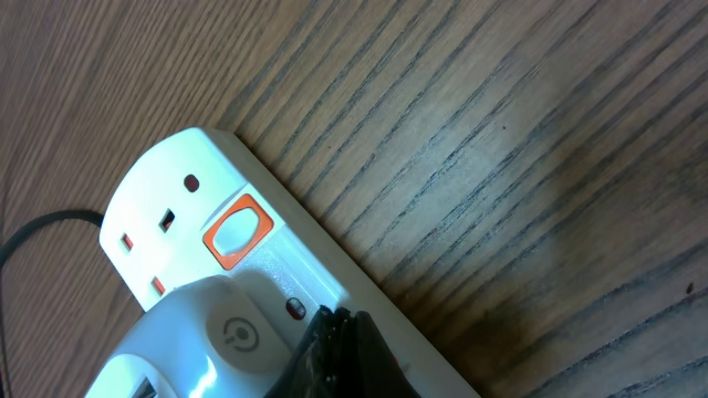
the spot at [87, 127] depth ... 0.18 m
depth excess of the spot at [100, 312] over the spot at [235, 332] ... 0.10 m
the spot at [116, 202] depth value ... 0.13 m
